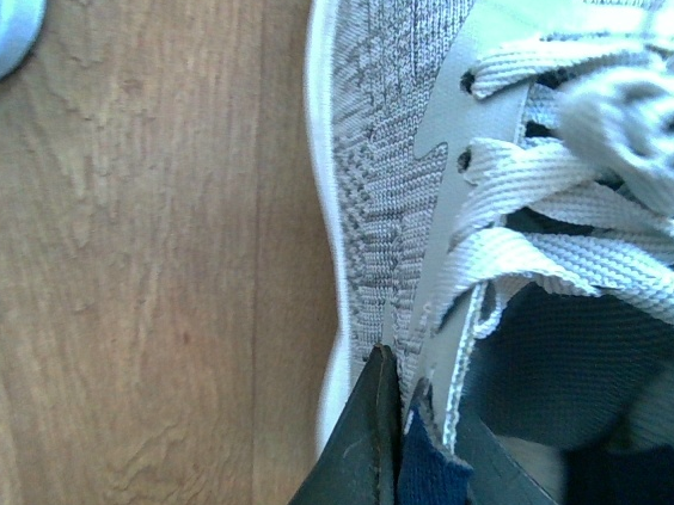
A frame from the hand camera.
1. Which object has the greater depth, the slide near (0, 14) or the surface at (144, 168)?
surface at (144, 168)
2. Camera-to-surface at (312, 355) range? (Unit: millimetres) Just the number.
192
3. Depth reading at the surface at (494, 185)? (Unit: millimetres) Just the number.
70
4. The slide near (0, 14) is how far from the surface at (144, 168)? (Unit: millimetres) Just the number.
58
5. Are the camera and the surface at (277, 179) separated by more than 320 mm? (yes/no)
no
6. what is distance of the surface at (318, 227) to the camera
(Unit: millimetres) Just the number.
175
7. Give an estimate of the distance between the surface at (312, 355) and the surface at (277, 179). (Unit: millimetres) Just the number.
72
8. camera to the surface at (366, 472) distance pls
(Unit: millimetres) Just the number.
63
